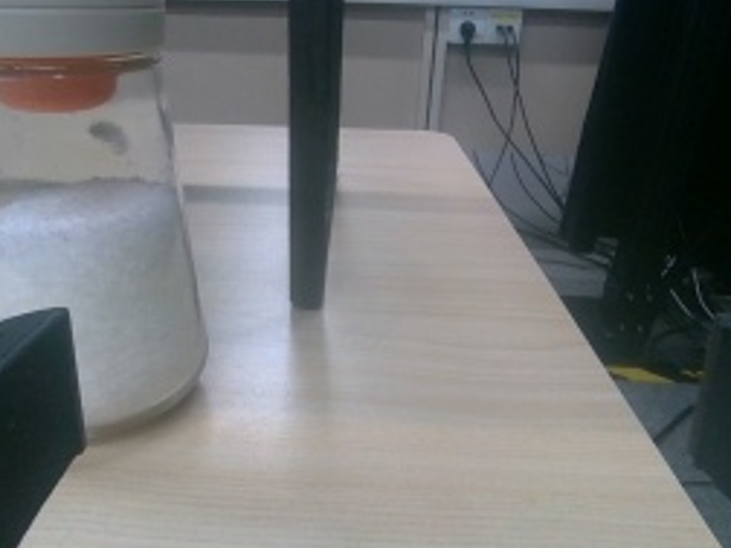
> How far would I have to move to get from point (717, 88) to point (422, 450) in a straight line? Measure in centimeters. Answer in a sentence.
The real-world distance between point (717, 88) and point (422, 450) is approximately 129.5 centimeters.
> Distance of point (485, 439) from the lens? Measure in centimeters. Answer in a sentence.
In camera coordinates, point (485, 439) has a depth of 18.8 centimeters.
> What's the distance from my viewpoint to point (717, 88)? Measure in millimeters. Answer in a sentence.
In this image, the depth of point (717, 88) is roughly 1232 millimeters.
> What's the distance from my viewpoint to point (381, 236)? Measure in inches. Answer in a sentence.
In camera coordinates, point (381, 236) has a depth of 12.9 inches.
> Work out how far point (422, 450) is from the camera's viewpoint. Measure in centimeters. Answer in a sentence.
Point (422, 450) appears at a camera distance of 18.1 centimeters.
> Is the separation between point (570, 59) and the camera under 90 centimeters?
no
